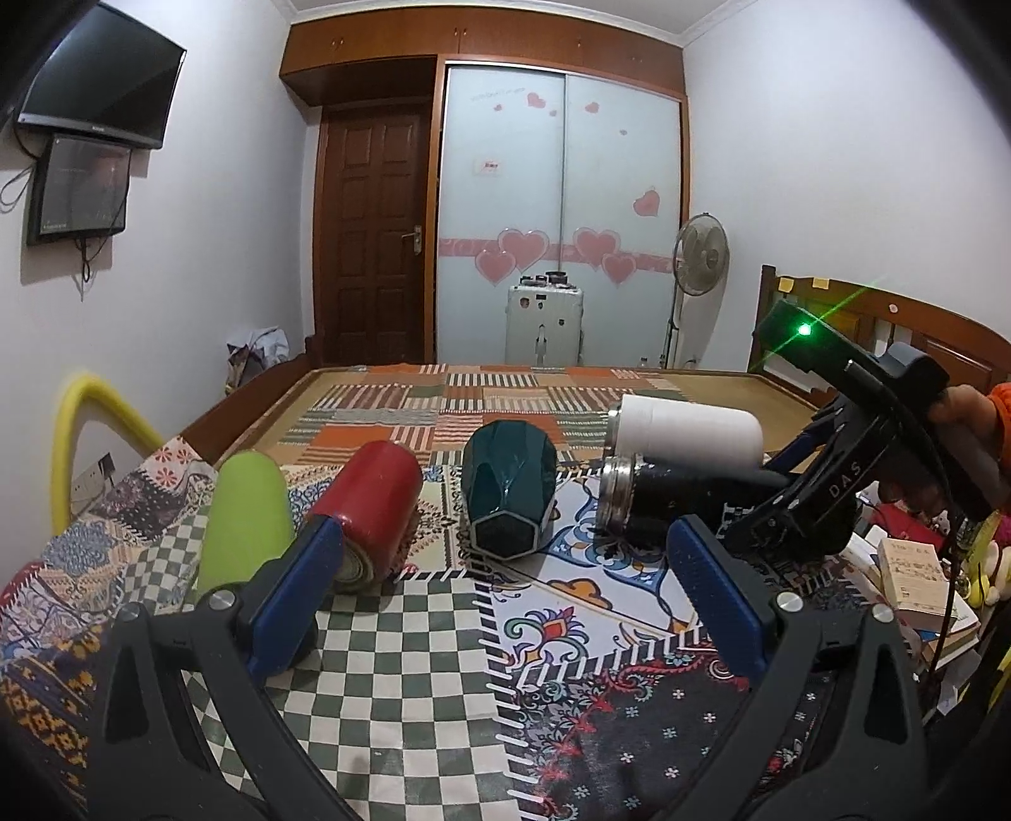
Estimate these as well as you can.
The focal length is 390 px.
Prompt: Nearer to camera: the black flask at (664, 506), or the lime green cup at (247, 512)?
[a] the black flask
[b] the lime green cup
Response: b

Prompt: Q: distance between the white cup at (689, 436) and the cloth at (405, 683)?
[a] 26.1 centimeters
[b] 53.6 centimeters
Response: a

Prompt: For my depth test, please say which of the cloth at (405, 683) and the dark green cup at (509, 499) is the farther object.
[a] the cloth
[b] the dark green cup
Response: b

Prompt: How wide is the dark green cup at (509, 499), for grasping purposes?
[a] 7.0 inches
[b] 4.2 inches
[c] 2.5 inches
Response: c

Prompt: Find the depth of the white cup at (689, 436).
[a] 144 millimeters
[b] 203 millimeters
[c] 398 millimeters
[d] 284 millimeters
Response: d

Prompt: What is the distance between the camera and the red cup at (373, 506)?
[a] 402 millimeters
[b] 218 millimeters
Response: b

